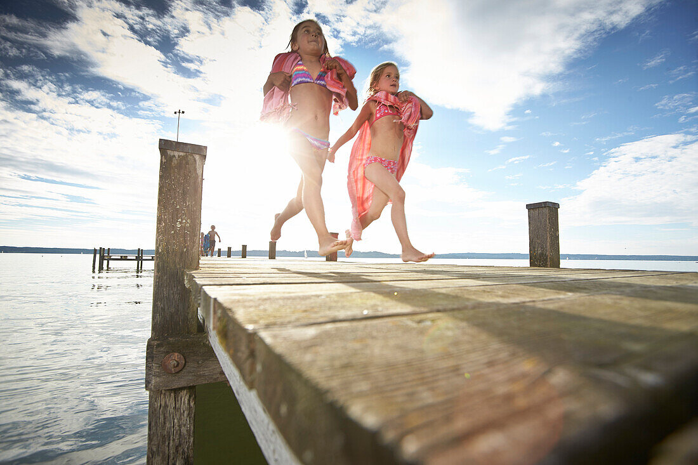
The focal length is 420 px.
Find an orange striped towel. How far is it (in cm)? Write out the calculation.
Position in the image: (363, 152)
Edges: (351, 235), (410, 98)
Size in the image = √((410 - 351)² + (235 - 98)²) = 149 px
Actual size ≈ 87.1 cm
Depth = focal length × actual size / size in the image = 420 × 87.1 / 149 = 245.5 cm
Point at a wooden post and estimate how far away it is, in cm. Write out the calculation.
Position in the image: (175, 292)
Edges: (169, 463), (181, 144)
Size in the image = √((181 - 169)² + (463 - 144)²) = 319 px
Actual size ≈ 105.6 cm
Depth = focal length × actual size / size in the image = 420 × 105.6 / 319 = 139.0 cm
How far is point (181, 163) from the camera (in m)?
1.39
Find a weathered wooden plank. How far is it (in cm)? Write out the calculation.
Position in the image: (193, 362)
Edges: (145, 365), (217, 360)
Size in the image = √((217 - 145)² + (365 - 360)²) = 72 px
Actual size ≈ 23.8 cm
Depth = focal length × actual size / size in the image = 420 × 23.8 / 72 = 138.8 cm
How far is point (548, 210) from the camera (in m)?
2.38
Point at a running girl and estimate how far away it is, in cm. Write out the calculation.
Position in the image: (309, 118)
Edges: (309, 19), (320, 254)
Size in the image = √((320 - 309)² + (254 - 19)²) = 235 px
Actual size ≈ 119.7 cm
Depth = focal length × actual size / size in the image = 420 × 119.7 / 235 = 213.9 cm
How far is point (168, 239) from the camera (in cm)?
137.7
